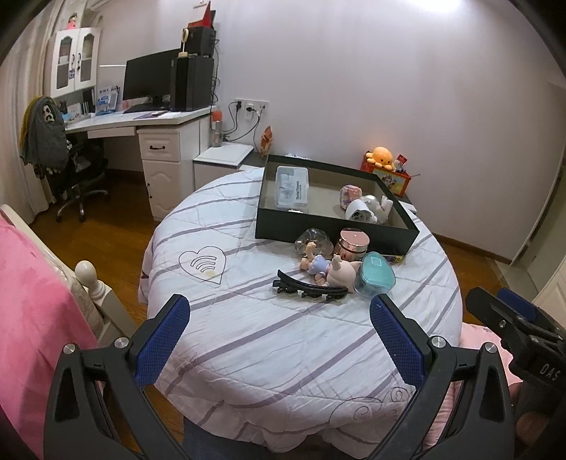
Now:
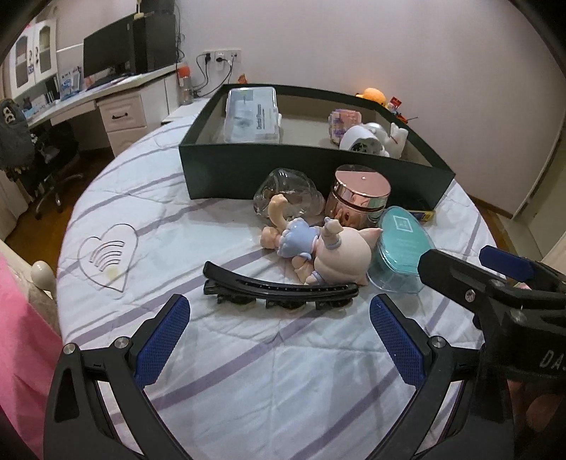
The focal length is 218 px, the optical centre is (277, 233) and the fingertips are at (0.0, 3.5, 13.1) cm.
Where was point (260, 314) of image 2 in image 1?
[299, 299]
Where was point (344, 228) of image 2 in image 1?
[342, 260]
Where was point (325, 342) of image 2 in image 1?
[330, 315]
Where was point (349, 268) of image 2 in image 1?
[343, 279]
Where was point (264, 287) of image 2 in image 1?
[303, 285]
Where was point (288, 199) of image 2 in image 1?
[316, 244]
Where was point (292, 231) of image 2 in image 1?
[316, 261]
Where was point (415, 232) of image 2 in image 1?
[382, 266]
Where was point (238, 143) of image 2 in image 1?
[288, 210]
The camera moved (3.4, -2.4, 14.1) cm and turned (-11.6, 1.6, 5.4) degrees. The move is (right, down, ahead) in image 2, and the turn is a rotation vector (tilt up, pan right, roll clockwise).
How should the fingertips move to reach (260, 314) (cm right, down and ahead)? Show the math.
In image 1: (299, 299)
Lens distortion: small
Corrected for the turn = (299, 299) rotated by (11.6, -1.6, -5.4) degrees = (296, 251)
Shift in y = 251 - 314 = -63 px
Pixels from centre = 251 - 233 = 18 px
Depth = (focal length · move down - pixels from centre · move ahead) / shift = (218 · (-2.4) - 18 · 14.1) / (-63) = (-523.2 - 253.8) / (-63) = -777 / (-63) = 12.3 cm
Right of the camera ≈ -1.0 cm
Down from the camera ≈ 4.8 cm
From the fingertips = (right, down, depth) - fingertips = (-1.0, 4.8, 12.3) - (0.0, 3.5, 13.1) = (-1.0, 1.3, -0.8) cm
Would the fingertips close on that exact spot? maybe
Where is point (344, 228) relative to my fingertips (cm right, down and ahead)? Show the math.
In image 1: (342, 260)
Lens distortion: too large to triangulate
Estimated depth ≈ 13.8 cm
Right of the camera ≈ 4.4 cm
Down from the camera ≈ -0.3 cm
From the fingertips = (right, down, depth) - fingertips = (4.4, -0.3, 13.8) - (0.0, 3.5, 13.1) = (4.4, -3.8, 0.7) cm
Would the fingertips close on that exact spot? no
